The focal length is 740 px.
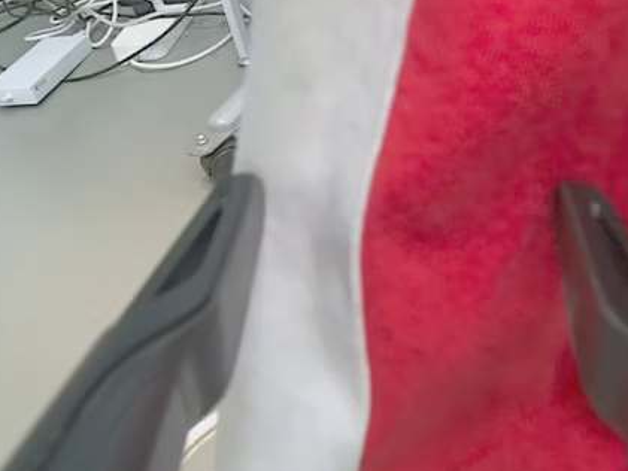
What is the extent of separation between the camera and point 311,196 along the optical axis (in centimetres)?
10.4

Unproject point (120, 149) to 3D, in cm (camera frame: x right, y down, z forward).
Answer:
(-26.9, -12.1, 105.2)

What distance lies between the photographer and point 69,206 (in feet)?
3.21

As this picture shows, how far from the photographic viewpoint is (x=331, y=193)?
104mm

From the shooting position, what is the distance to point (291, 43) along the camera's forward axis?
101 mm

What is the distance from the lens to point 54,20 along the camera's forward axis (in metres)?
1.46

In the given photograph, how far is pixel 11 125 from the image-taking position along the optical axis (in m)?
1.19

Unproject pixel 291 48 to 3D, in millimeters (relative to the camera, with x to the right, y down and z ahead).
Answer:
(-3, -26, 101)

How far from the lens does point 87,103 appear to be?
46.48 inches

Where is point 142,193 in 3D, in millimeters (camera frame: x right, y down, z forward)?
(-216, -55, 959)

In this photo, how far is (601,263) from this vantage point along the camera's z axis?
0.09 m

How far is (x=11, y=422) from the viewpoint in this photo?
735 millimetres
